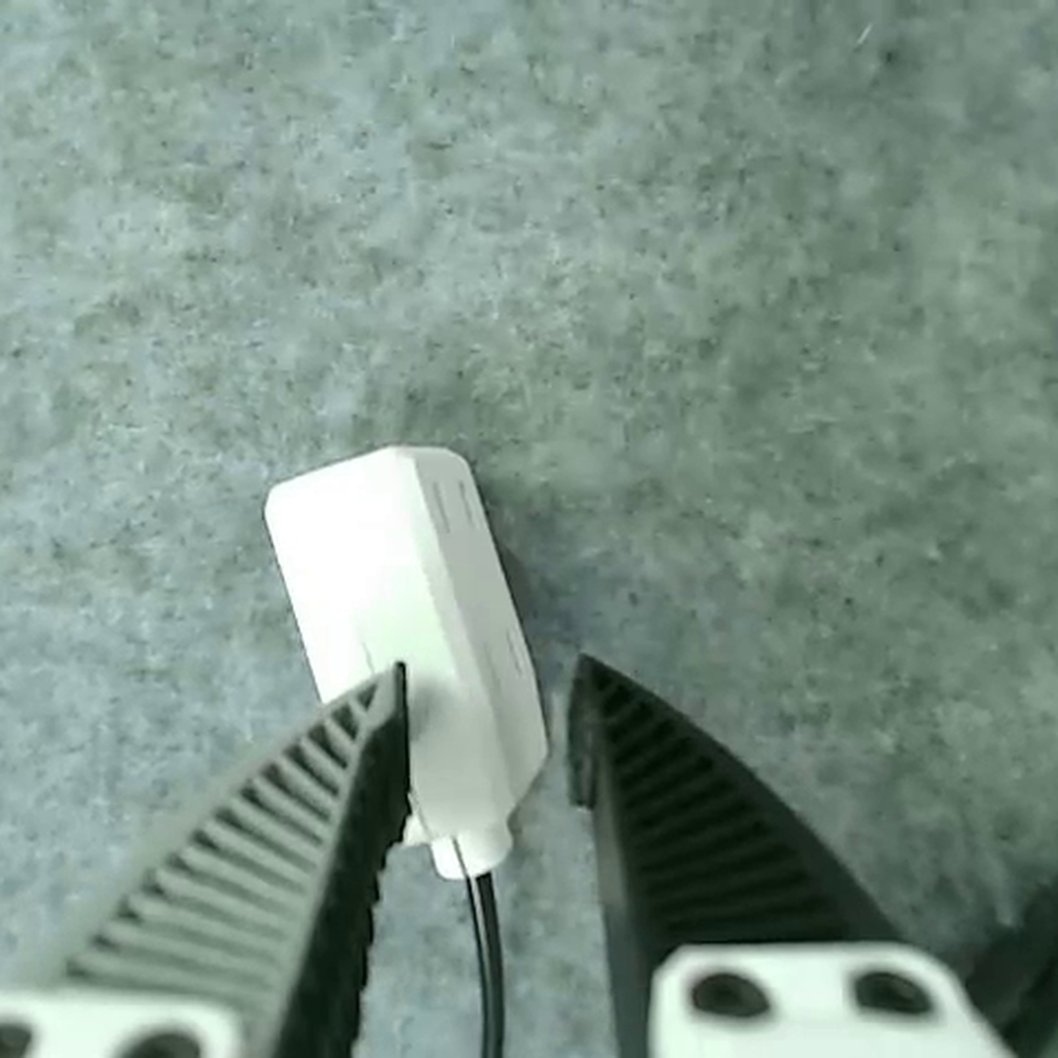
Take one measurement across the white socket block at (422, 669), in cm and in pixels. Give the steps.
Actual size ≈ 5.9 cm
Edge pixels: (356, 456), (486, 873)
Apparent size = √((486 - 356)² + (873 - 456)²) = 437 px
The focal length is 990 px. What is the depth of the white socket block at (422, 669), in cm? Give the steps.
Distance from the camera = focal length · actual size / apparent size = 990 · 5.9 / 437 = 13.4 cm
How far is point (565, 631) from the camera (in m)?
0.149
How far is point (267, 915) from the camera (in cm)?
8.2
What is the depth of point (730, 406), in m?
0.148
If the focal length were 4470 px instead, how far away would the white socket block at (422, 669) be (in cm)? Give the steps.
Distance from the camera = focal length · actual size / apparent size = 4470 · 5.9 / 437 = 60.4 cm
